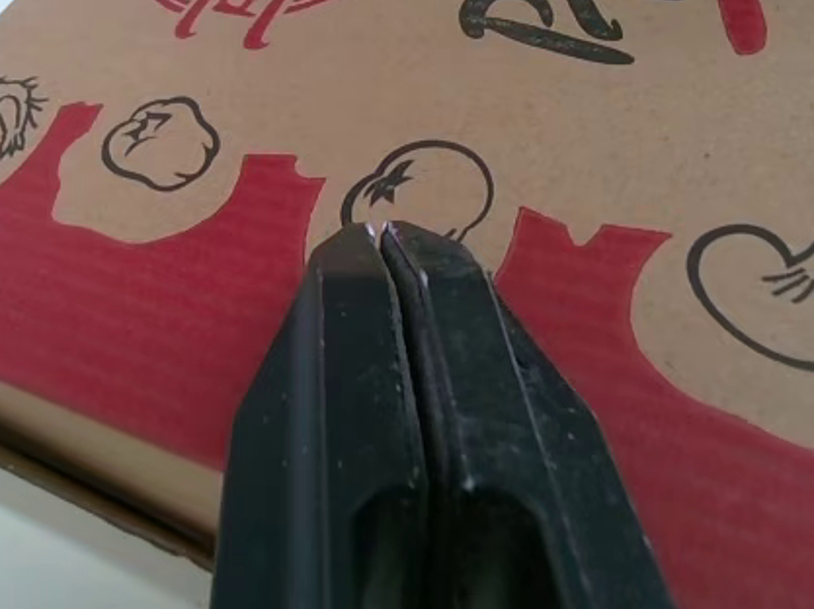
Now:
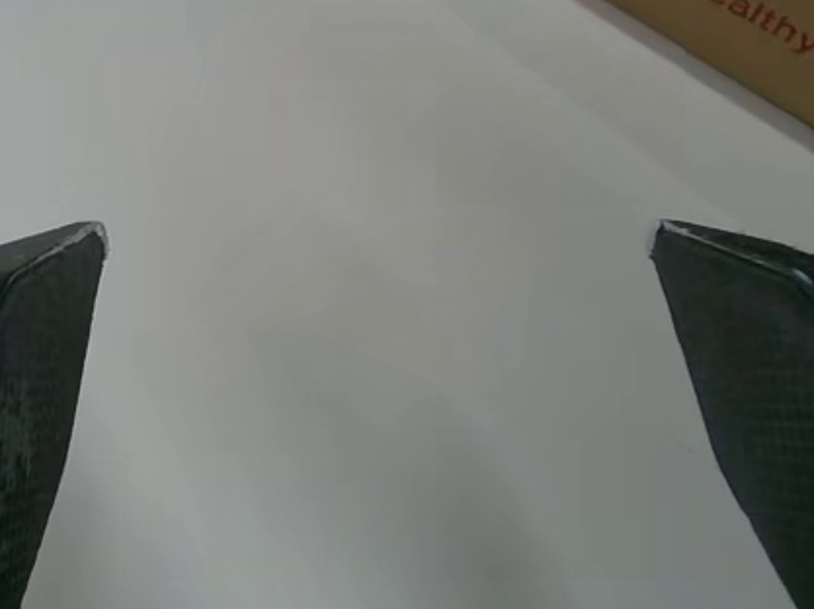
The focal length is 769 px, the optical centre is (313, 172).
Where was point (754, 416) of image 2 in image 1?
on the gripper
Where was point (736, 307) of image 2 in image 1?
on the gripper
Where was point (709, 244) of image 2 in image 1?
on the gripper
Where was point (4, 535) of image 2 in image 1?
on the gripper
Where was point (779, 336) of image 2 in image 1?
on the gripper
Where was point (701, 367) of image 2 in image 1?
on the gripper
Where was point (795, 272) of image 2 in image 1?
on the gripper
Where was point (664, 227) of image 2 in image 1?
on the gripper
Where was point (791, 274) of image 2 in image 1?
on the gripper
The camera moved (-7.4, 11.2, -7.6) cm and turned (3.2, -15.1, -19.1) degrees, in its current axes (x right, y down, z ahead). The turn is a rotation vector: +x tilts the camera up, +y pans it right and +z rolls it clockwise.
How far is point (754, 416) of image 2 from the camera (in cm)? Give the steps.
Same point in image 1: it moves with the camera, so can't triangulate
Depth by eye ≈ 7.7 cm
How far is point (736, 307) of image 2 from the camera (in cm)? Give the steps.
Same point in image 1: it moves with the camera, so can't triangulate
Depth by eye ≈ 8.0 cm
